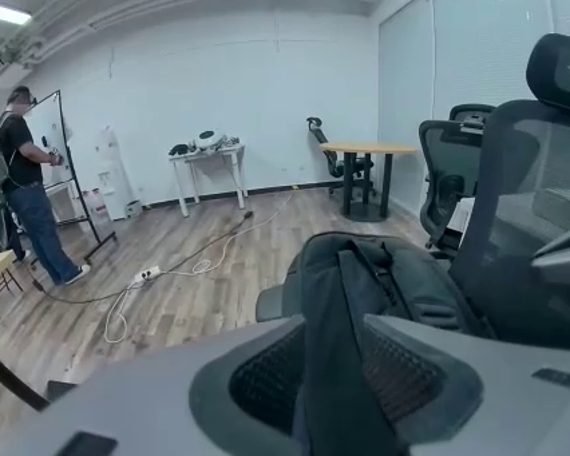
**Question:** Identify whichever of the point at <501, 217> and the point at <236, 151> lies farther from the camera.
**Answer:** I'd go with the point at <236, 151>.

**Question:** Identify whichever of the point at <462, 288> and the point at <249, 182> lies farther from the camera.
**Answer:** I'd go with the point at <249, 182>.

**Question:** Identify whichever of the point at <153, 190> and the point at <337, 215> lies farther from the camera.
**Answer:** I'd go with the point at <153, 190>.

